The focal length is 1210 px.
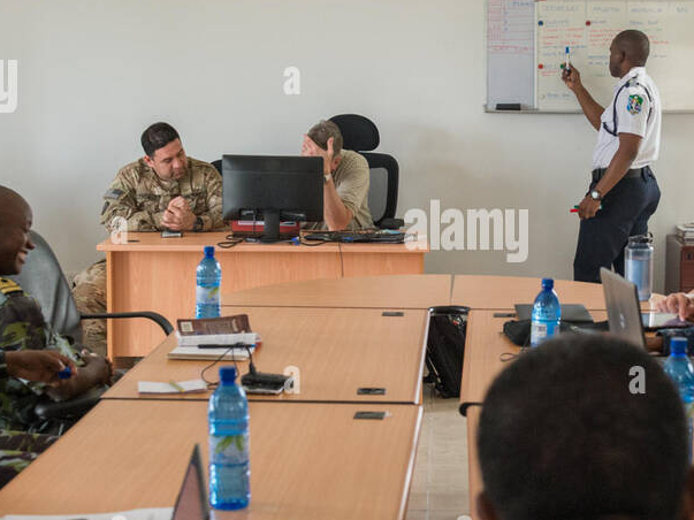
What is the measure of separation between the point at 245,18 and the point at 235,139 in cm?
65

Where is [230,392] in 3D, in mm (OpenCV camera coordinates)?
(-206, 239, 2202)

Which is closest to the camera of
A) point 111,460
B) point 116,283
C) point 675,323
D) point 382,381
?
point 111,460

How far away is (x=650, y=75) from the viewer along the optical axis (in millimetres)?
6440

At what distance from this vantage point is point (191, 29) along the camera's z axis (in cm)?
665

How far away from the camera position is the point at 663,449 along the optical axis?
1.04 m

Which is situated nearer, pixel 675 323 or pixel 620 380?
pixel 620 380

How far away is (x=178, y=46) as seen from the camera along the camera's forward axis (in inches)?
262

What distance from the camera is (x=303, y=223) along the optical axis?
18.7ft

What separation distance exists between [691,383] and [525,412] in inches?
62.5

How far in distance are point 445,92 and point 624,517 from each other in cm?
573

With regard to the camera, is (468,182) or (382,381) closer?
(382,381)

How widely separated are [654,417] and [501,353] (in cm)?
228

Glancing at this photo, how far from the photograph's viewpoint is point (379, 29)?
6.57 m

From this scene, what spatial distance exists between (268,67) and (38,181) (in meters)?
1.39

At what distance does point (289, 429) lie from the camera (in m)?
2.58

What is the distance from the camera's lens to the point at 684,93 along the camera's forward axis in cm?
644

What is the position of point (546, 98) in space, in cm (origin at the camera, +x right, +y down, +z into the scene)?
(108, -88, 654)

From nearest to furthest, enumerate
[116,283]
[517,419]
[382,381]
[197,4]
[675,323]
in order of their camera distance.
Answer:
[517,419] < [382,381] < [675,323] < [116,283] < [197,4]

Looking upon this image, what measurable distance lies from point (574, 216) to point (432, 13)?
1.35 metres

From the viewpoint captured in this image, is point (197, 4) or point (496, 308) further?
point (197, 4)

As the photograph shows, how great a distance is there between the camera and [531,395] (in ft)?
3.50

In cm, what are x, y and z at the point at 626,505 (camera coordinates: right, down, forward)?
(24, 21, 101)
